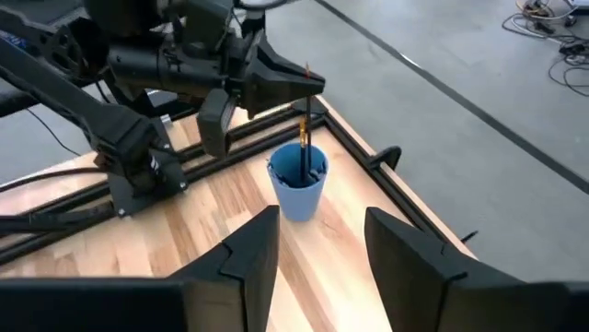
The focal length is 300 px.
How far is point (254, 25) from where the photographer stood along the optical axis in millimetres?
313

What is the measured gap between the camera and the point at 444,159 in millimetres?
1712

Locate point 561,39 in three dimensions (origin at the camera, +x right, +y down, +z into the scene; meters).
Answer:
(2.145, -1.030, 2.393)

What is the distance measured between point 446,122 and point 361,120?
0.538 metres

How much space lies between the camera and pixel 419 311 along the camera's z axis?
0.224 feet

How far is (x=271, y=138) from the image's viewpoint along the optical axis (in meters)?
0.606

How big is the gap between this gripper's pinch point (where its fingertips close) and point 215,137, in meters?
0.161

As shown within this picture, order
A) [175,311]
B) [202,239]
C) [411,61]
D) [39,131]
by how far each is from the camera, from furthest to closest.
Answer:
[411,61] > [39,131] > [202,239] > [175,311]

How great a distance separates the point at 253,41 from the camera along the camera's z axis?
29.6cm

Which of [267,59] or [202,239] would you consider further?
[202,239]

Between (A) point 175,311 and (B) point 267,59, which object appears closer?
(A) point 175,311

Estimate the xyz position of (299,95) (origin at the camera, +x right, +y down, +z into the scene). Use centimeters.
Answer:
(0.5, -7.2, 30.0)

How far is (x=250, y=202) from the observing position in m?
0.533

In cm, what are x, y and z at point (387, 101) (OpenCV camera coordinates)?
(63.1, -44.4, 202.3)

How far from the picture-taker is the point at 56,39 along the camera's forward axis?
271mm

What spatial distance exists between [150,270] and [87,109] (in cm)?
25.4

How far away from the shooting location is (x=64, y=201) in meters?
0.519

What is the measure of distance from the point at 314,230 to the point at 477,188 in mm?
1431

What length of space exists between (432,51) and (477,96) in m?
0.580

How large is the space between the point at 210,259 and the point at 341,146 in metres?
0.557

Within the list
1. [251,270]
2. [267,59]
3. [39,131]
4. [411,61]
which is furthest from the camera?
[411,61]

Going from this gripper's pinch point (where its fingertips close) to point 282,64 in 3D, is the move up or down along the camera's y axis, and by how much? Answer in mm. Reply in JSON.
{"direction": "up", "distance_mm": 121}

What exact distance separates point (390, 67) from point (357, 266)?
83.03 inches

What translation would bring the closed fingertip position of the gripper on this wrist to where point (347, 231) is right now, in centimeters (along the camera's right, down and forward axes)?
(7.7, 8.7, 38.6)

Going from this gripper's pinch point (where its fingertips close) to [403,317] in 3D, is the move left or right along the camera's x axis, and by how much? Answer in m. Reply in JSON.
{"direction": "right", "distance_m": 0.017}

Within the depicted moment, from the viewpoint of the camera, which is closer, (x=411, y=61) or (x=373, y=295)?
(x=373, y=295)

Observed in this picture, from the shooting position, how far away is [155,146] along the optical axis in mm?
483
